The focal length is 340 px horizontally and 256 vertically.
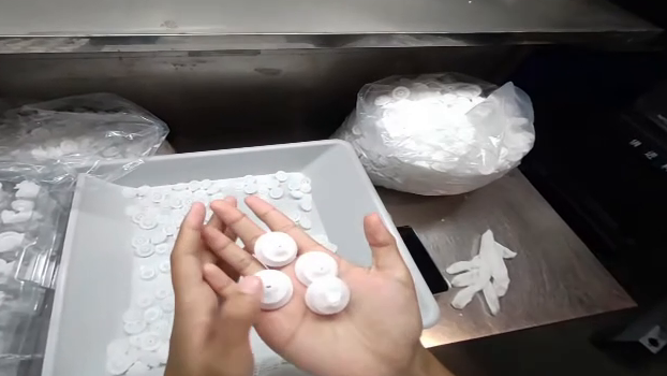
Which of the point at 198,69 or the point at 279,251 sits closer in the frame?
the point at 279,251

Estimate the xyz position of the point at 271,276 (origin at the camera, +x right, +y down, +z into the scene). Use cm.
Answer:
(-3.8, 6.9, 21.3)

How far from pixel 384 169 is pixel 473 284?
0.949ft

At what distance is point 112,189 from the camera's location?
1.806 feet

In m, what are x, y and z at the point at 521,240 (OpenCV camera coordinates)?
(0.351, 0.124, 0.733)

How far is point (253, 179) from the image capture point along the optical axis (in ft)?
2.15

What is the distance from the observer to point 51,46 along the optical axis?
0.986 feet

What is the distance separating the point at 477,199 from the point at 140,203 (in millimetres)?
652

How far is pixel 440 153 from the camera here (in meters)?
0.48

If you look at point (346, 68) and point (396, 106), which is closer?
point (396, 106)

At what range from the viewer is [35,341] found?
0.39 metres

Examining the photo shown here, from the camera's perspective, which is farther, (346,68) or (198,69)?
(346,68)

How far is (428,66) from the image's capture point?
0.68 metres

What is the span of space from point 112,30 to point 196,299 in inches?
13.58

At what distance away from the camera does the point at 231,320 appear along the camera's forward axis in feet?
0.57

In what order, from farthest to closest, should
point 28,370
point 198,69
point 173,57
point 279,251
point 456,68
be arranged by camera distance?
1. point 456,68
2. point 198,69
3. point 173,57
4. point 28,370
5. point 279,251

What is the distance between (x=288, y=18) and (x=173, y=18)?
132 mm

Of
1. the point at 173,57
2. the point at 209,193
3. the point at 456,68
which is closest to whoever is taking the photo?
the point at 173,57

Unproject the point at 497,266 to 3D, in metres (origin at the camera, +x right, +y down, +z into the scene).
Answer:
(0.277, 0.174, 0.668)

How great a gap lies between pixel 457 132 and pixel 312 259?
1.269 ft

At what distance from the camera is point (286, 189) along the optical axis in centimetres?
65.8

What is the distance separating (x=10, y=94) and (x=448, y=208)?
0.83 meters

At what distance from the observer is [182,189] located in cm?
61.6
